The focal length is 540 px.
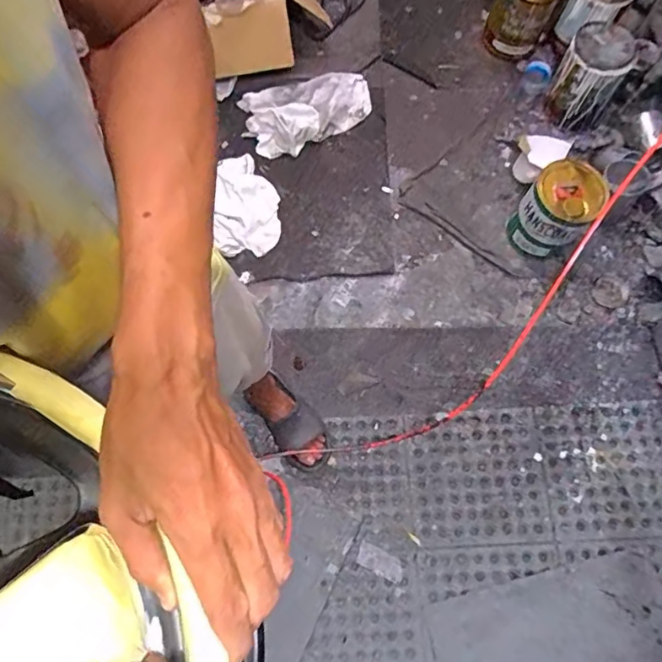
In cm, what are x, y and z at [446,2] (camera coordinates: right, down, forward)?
(35.1, -99.7, 166.1)

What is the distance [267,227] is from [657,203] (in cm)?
96.0

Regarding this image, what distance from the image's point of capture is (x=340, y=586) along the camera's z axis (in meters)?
1.128

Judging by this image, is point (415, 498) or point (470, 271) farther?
point (470, 271)

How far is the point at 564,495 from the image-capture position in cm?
119.3

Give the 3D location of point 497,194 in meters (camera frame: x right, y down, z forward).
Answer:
(0.440, -0.360, 1.438)

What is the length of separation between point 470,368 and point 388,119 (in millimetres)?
730

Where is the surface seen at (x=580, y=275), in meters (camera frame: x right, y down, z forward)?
(0.621, -0.138, 1.357)

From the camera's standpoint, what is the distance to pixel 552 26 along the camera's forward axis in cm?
150.6

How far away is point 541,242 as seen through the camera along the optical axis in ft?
4.240

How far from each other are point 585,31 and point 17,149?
5.022 ft

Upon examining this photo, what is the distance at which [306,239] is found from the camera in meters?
1.396

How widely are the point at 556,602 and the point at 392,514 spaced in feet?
1.234

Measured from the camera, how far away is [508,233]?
1.391 meters

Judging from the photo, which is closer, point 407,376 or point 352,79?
point 407,376

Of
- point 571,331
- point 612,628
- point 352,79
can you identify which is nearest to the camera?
point 612,628

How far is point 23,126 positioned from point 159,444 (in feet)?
0.539

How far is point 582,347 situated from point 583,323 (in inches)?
2.52

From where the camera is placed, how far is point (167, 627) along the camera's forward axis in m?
0.309

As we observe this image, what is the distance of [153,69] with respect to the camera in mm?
313

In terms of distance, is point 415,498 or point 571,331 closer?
point 415,498

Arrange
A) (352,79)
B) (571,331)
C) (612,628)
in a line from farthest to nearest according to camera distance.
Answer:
(352,79)
(571,331)
(612,628)

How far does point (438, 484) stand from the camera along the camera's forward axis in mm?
1203
